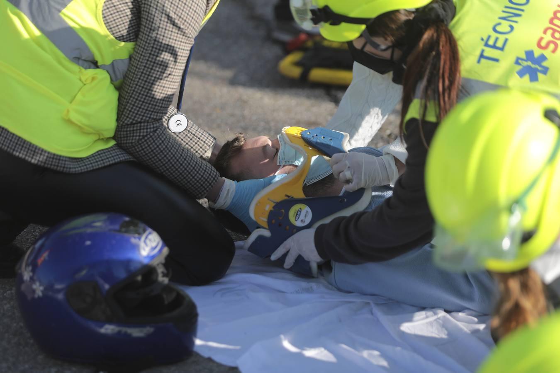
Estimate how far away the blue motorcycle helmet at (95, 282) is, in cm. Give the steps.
Endpoints: (17, 301), (193, 302)
Physical span ≈ 30.1 cm
Span in the image = √((193 - 17)² + (302 - 301)²) = 176 px
Focal length ≈ 1910 px
Distance = focal length · physical span / span in the image = 1910 · 30.1 / 176 = 326.7 cm
